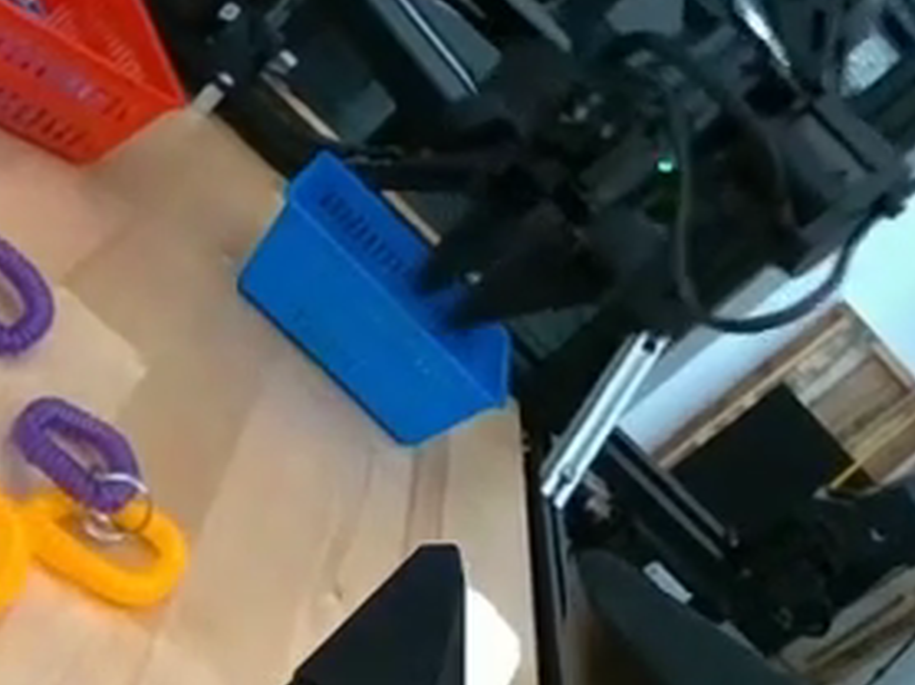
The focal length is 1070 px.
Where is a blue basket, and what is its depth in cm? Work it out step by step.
Location: (334, 268)
Edge pixels: (281, 216), (484, 409)
Span in the image = √((484 − 281)² + (409 − 216)²) = 280 px
Actual span ≈ 16.1 cm
Depth = focal length × actual span / span in the image = 1070 × 16.1 / 280 = 61.5 cm
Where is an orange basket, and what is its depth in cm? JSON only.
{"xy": [54, 60], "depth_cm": 49.1}
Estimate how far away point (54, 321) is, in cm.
43.7
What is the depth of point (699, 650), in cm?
8.1
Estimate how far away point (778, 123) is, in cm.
55.2
